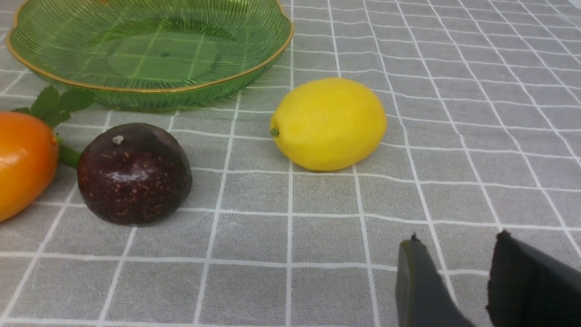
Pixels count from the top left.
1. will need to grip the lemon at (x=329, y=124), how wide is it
I'd estimate 8.0 centimetres.
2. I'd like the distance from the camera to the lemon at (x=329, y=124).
The lemon at (x=329, y=124) sits about 27.2 centimetres away.
